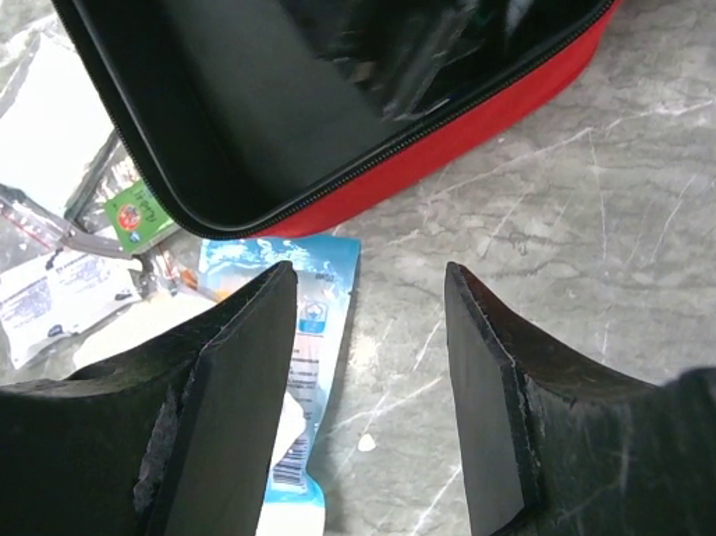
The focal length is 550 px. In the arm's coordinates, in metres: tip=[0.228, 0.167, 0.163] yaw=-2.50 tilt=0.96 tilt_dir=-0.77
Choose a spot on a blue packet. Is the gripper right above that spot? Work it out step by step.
Blue packet: pixel (326, 259)
Where the gripper would land: (444, 260)
Offset right in the image ≈ -0.065 m
Offset up in the image ≈ 0.000 m
Image right, in the arm's axes = (cos(yaw), sin(yaw)) = (cos(-2.50), sin(-2.50)) = (-0.801, -0.598)
Image up, in the arm's axes = (-sin(yaw), cos(yaw)) = (0.598, -0.801)
Move = offset right × image right + offset up × image up = -0.065 × (-0.801, -0.598) + 0.000 × (0.598, -0.801) = (0.052, 0.039) m
Target = tip + move = (0.228, 0.167) + (0.052, 0.039) = (0.280, 0.206) m
Distance to move = √(0.052² + 0.039²) = 0.065 m
Lined up (within 0.02 m)? 0.065 ≥ 0.02, so no
